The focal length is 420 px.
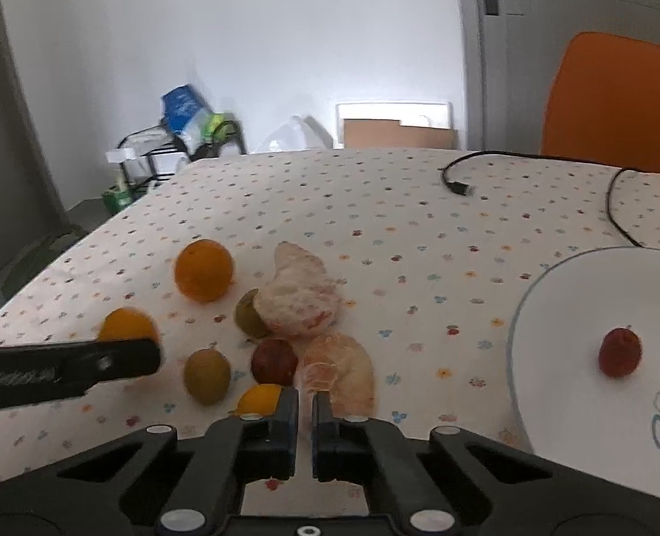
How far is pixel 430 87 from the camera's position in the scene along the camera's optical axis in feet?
5.005

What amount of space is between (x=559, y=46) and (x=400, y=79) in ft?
2.107

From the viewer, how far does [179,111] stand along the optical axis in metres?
1.690

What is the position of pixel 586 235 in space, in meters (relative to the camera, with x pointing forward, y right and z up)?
(0.294, 0.203, 0.029)

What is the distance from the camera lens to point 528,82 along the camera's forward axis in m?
1.353

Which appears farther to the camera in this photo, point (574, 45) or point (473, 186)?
point (574, 45)

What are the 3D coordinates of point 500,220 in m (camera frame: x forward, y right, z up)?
(0.325, 0.138, 0.040)

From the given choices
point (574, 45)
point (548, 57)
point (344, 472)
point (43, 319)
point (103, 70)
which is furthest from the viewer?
point (103, 70)

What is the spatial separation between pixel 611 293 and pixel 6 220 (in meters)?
2.824

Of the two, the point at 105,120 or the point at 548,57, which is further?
the point at 105,120

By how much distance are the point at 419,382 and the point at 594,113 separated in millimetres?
543

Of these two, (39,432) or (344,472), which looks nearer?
(344,472)

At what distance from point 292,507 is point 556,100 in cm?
60.2

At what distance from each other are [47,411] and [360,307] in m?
0.207

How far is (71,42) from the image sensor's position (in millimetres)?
1862

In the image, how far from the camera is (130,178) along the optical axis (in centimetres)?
206.8

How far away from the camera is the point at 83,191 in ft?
8.075

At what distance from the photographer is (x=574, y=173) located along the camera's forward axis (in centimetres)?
39.4

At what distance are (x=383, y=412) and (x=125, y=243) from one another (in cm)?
30.9

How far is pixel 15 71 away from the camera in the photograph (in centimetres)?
184.4

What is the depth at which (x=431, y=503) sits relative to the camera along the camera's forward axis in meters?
0.060

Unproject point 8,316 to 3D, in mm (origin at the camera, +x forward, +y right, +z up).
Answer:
(302, -288, -39)

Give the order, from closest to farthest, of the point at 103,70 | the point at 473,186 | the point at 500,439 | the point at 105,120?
the point at 500,439
the point at 473,186
the point at 103,70
the point at 105,120
